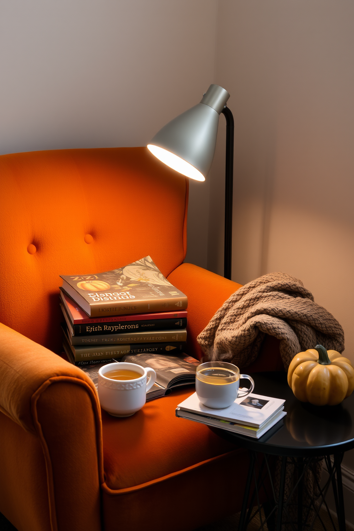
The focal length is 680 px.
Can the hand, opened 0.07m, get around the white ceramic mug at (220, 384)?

Nope.

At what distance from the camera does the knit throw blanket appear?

Roughly 1.51m.

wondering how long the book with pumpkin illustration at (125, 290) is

Roughly 0.32m.

